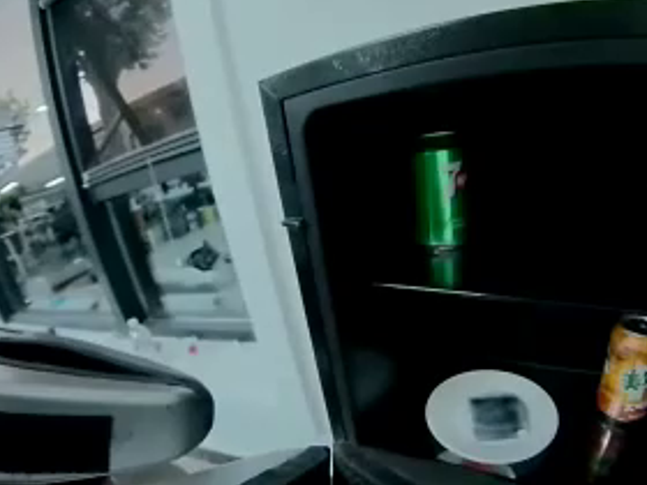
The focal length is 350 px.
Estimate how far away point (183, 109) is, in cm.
98.8
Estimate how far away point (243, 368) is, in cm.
105.3
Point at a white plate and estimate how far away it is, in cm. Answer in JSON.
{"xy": [449, 419], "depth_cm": 36.5}
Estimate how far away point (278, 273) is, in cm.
71.8
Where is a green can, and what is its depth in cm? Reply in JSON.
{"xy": [440, 160], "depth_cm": 30.4}
